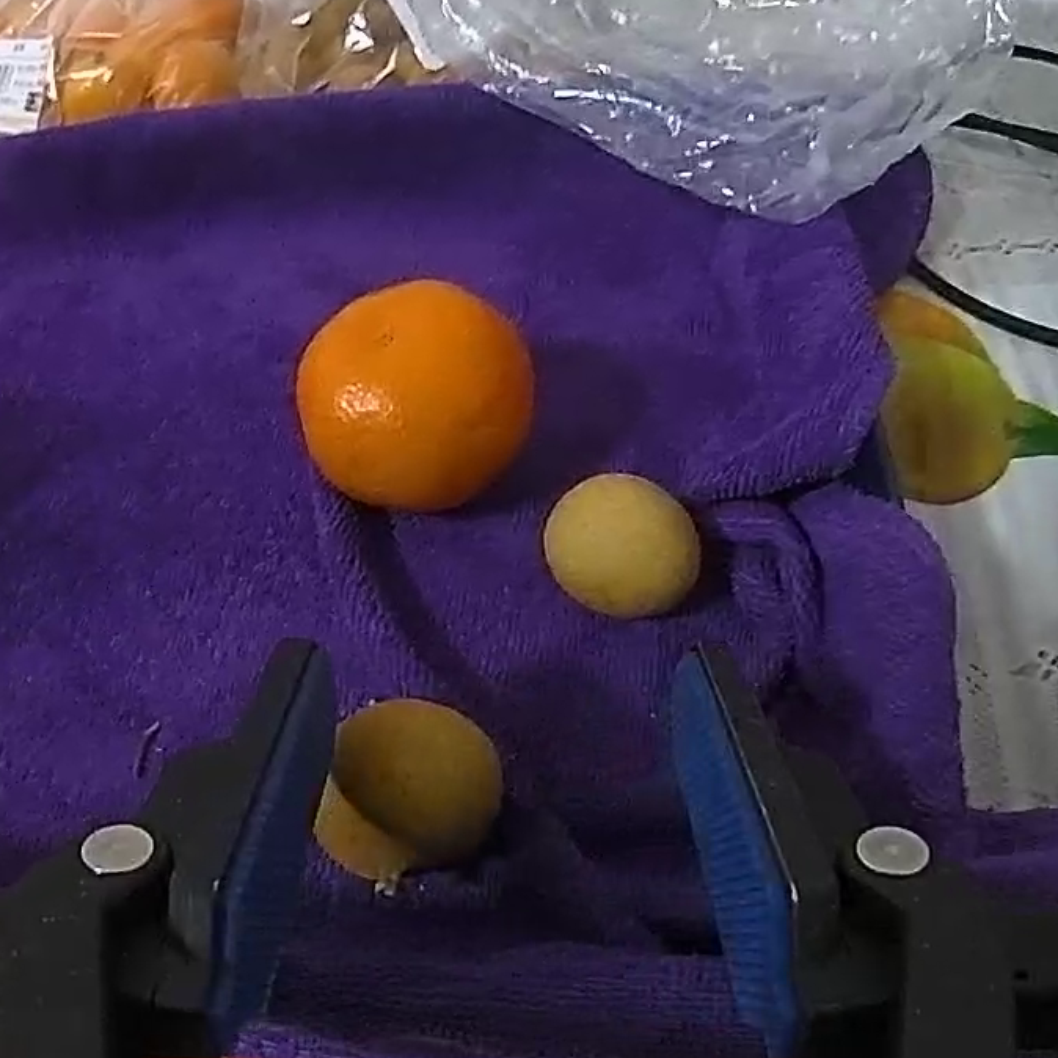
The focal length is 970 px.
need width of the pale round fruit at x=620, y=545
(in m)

Roughly 0.026 m.

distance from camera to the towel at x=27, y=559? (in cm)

Close to 18.1 cm.

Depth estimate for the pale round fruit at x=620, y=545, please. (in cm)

I'd say 15.0 cm.

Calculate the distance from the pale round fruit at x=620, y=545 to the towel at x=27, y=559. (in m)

Estimated: 0.121 m.

